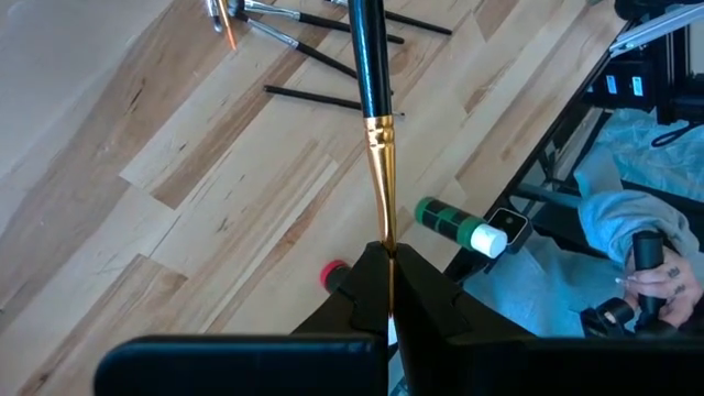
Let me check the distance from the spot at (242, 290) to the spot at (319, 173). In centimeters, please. Roughly 12.5 centimeters in a straight line.
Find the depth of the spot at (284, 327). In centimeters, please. Roughly 35.5 centimeters.
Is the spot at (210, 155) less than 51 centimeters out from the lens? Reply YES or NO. YES.
